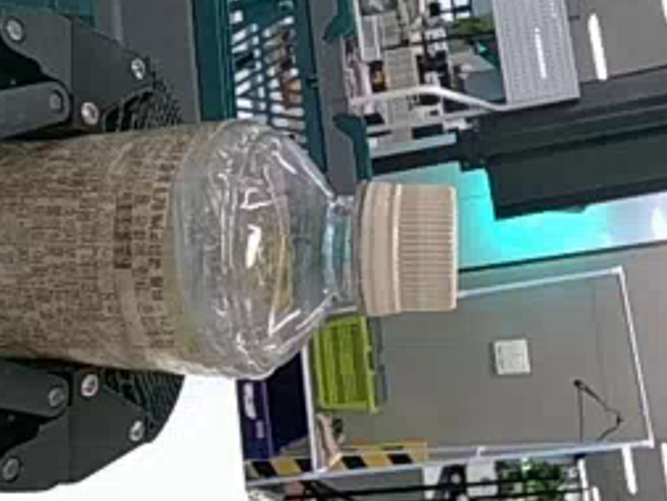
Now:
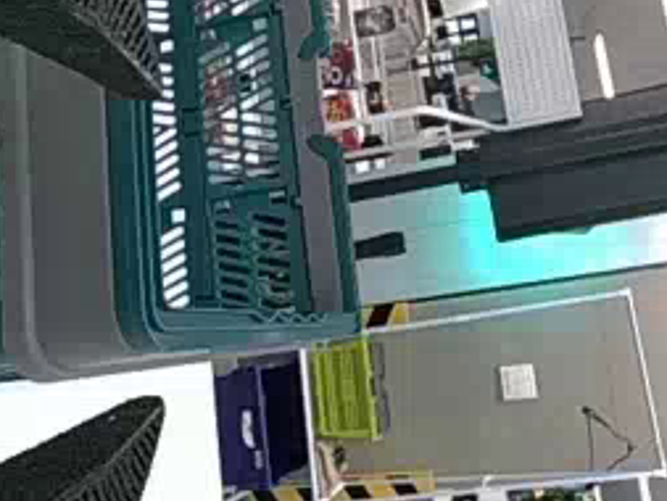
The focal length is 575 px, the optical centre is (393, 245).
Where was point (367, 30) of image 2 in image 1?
[370, 9]
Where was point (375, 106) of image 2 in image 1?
[378, 85]
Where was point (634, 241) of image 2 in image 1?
[624, 220]
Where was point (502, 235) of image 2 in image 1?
[500, 214]
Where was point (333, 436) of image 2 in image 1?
[332, 408]
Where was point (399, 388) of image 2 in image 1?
[396, 363]
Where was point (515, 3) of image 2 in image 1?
out of view
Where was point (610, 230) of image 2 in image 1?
[602, 210]
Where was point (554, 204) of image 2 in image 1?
[552, 183]
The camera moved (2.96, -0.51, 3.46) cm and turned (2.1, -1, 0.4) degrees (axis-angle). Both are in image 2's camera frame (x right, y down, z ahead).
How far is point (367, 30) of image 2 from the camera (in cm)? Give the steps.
In image 1: (370, 9)
Lens distortion: small
Without the rotation = (370, 9) rotated by (-2.1, 1, -0.4) degrees = (379, 34)
Disparity in x = 379 − 367 = 12 px
Pixels from centre = 379 − 393 = -14 px
Depth = (focal length × move right − pixels from centre × move ahead) ÷ disparity = (575 × 2.96 − (-14) × 3.46) ÷ 12 = (1702 − (-48.44)) ÷ 12 = 1750.44 ÷ 12 = 145.9 cm
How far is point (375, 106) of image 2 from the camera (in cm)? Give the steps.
In image 1: (378, 85)
Lens distortion: small
Without the rotation = (378, 85) rotated by (-2.1, 1, -0.4) degrees = (387, 108)
Disparity in x = 387 − 375 = 12 px
Pixels from centre = 387 − 393 = -6 px
Depth = (focal length × move right − pixels from centre × move ahead) ÷ disparity = (575 × 2.96 − (-6) × 3.46) ÷ 12 = (1702 − (-20.76)) ÷ 12 = 1722.76 ÷ 12 = 143.6 cm
